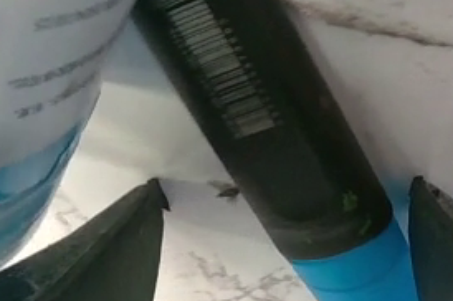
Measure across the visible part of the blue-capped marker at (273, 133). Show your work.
Real size ~ 2.5 cm
Edges: (224, 162), (333, 99)
Apparent size = sqrt((333 - 224)**2 + (162 - 99)**2) = 126 px
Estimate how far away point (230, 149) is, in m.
0.13
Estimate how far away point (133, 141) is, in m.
0.14
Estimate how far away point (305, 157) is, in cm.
12.6
